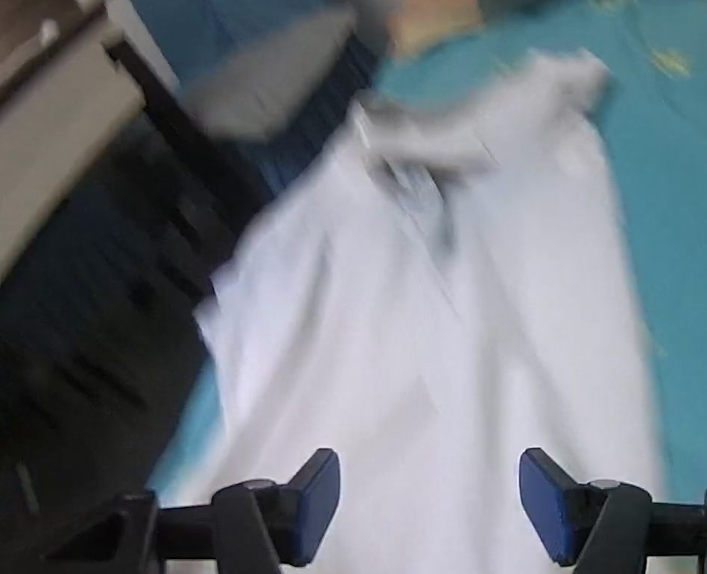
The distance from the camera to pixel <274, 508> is 9.4 centimeters.
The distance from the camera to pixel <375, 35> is 135.8 centimeters.
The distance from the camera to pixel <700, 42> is 47.2 centimeters.
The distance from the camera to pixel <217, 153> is 99.8 centimeters.
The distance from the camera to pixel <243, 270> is 56.0 centimeters.
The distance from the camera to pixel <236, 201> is 105.2 centimeters.
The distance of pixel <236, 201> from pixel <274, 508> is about 100.3 centimeters.
